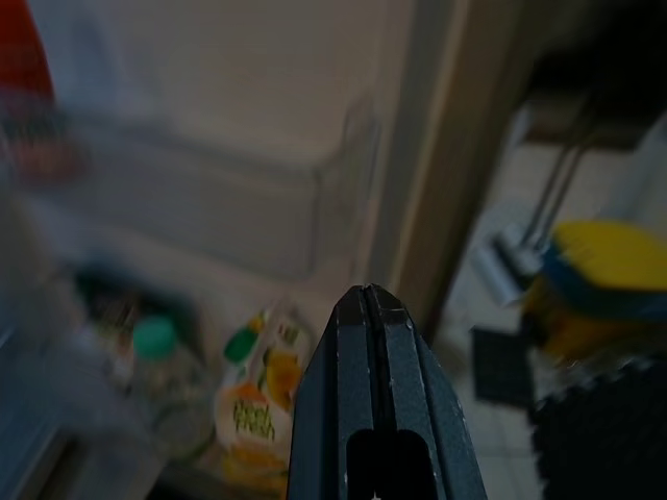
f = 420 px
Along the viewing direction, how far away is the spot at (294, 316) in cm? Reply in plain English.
In this image, the depth of the spot at (294, 316) is roughly 40.4 cm.
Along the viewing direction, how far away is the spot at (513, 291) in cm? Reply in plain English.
In this image, the depth of the spot at (513, 291) is roughly 107.0 cm.
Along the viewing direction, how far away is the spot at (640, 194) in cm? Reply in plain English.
In this image, the depth of the spot at (640, 194) is roughly 95.1 cm.
